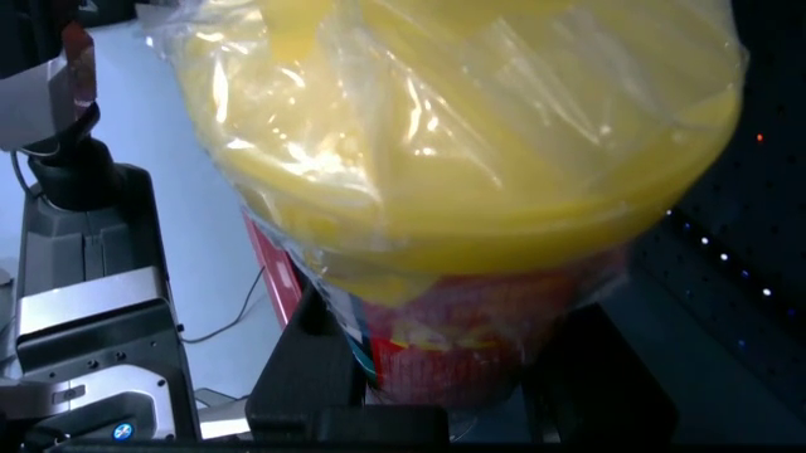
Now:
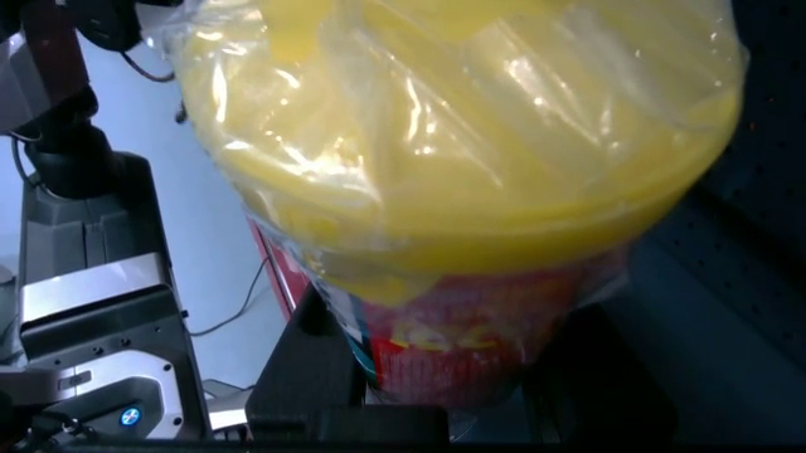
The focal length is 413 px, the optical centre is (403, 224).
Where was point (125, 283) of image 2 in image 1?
[122, 297]
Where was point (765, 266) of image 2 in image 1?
[748, 300]
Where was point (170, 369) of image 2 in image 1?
[164, 384]
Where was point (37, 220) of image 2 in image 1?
[37, 232]
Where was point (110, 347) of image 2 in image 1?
[105, 361]
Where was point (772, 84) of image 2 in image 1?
[755, 128]
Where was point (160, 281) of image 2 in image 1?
[157, 295]
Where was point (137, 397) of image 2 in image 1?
[130, 412]
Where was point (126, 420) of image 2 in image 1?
[118, 435]
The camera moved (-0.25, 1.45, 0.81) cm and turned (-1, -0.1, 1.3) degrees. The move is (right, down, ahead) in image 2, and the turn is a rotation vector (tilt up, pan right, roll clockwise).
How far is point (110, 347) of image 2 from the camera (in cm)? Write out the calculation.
Same point in image 1: (105, 361)
Lens distortion: small
With the camera's turn undone = (105, 361) rotated by (1, 0.1, -1.3) degrees = (111, 360)
Parallax in y = 360 - 347 = 13 px
Pixels from centre = 360 - 224 = 136 px
Depth = (focal length × move down - pixels from centre × move ahead) / parallax = (413 × 1.45 - 136 × 0.81) / 13 = (598.85 - 110.16) / 13 = 488.69 / 13 = 37.6 cm
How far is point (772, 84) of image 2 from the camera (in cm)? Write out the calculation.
Same point in image 1: (755, 128)
Lens distortion: small
With the camera's turn undone = (755, 128) rotated by (1, 0.1, -1.3) degrees = (755, 112)
Parallax in y = 112 - 84 = 28 px
Pixels from centre = 112 - 224 = -112 px
Depth = (focal length × move down - pixels from centre × move ahead) / parallax = (413 × 1.45 - (-112) × 0.81) / 28 = (598.85 - (-90.72)) / 28 = 689.57 / 28 = 24.6 cm
